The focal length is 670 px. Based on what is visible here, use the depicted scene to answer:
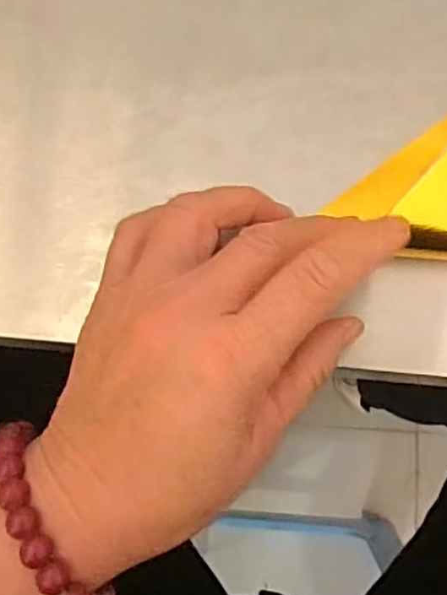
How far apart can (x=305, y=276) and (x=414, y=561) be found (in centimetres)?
34.7

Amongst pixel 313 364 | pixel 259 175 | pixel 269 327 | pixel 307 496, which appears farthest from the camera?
pixel 307 496

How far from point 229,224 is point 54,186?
0.086 m

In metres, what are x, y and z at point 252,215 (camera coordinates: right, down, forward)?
(0.011, -0.032, 0.260)

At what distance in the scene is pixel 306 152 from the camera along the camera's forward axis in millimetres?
293

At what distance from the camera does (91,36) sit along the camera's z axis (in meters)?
0.308

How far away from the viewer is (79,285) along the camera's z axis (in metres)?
0.284

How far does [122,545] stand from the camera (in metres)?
0.229

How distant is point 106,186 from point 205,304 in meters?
0.090

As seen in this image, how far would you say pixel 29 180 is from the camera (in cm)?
29.2

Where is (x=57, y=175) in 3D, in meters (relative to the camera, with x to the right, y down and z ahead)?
(-0.072, -0.053, 0.292)

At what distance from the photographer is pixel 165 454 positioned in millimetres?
225

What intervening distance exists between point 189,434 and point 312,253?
7.1cm

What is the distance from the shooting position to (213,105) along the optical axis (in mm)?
300

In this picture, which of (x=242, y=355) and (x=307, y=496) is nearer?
(x=242, y=355)

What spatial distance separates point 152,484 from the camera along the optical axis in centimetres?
22.6

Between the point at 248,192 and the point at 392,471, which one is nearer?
the point at 248,192

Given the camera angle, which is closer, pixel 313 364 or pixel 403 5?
pixel 313 364

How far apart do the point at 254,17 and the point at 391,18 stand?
0.065 m

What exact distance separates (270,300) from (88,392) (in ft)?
0.235

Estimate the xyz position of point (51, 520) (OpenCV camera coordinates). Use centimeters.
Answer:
(-5.5, 7.2, 22.9)

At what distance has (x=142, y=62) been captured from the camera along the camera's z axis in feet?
0.997

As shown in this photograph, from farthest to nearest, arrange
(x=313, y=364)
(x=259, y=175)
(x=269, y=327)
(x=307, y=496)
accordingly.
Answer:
(x=307, y=496) → (x=259, y=175) → (x=313, y=364) → (x=269, y=327)
